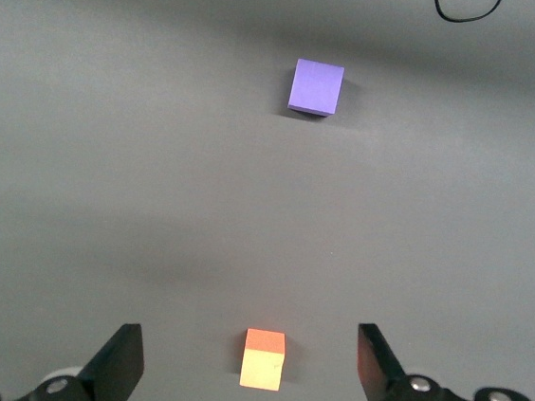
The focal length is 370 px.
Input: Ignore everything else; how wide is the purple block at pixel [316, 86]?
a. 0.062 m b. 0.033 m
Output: a.
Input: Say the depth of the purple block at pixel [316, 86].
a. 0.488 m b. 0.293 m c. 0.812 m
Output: a.
